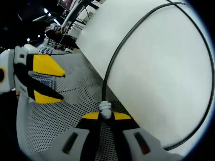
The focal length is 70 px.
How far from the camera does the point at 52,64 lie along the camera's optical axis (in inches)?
2.37

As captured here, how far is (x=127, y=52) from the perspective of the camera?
0.384 ft

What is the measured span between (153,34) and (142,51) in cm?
4.3

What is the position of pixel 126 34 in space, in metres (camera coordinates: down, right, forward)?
(-0.091, 0.037, 0.114)

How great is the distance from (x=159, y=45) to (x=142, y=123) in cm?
12.0

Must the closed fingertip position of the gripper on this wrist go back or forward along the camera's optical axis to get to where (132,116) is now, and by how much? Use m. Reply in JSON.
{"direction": "back", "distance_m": 0.031}

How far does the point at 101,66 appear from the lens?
6.39 inches

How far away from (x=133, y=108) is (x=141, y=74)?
0.053 metres

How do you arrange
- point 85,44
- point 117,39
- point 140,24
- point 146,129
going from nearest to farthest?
point 146,129 < point 140,24 < point 117,39 < point 85,44

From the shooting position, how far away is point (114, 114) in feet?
0.324

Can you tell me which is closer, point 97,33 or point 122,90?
point 122,90

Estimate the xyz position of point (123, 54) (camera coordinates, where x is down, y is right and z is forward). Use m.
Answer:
(-0.050, 0.029, 0.123)

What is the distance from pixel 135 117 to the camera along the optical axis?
0.091m

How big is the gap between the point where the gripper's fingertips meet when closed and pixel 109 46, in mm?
144

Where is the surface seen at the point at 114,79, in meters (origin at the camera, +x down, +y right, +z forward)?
(-0.003, 0.013, 0.129)

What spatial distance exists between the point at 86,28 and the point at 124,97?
40.9 cm

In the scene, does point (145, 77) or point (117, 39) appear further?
point (117, 39)

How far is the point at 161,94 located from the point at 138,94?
3.5 centimetres

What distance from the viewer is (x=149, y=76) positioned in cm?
8.7

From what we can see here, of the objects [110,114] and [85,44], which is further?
[85,44]

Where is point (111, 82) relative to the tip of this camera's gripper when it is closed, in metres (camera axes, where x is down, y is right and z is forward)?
(-0.060, 0.003, 0.008)

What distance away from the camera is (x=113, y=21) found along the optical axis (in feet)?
0.520

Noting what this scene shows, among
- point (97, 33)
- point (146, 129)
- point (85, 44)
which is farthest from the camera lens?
point (85, 44)

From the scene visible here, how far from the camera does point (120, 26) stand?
136 mm

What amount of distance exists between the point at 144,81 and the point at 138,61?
3.2 cm

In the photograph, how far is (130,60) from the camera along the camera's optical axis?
11.1 cm

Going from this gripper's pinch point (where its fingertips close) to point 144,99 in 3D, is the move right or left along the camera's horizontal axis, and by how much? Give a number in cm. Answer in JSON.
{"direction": "right", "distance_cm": 4.7}
